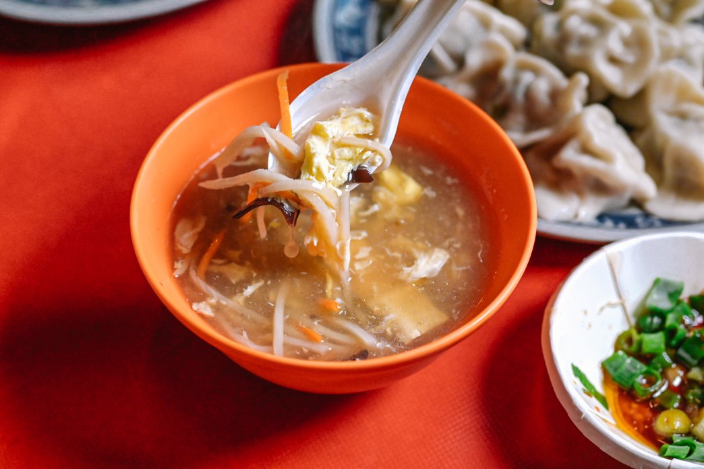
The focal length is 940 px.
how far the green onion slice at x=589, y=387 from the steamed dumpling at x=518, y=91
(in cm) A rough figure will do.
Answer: 12 cm
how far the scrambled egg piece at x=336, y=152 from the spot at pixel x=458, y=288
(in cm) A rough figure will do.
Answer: 5 cm
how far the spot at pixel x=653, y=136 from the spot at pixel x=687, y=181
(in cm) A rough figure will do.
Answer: 2 cm
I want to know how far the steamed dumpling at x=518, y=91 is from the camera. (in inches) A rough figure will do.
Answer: 13 in
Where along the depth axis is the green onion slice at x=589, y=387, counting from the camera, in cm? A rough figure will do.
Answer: 26 cm
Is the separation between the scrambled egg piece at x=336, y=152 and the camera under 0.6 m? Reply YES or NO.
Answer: YES
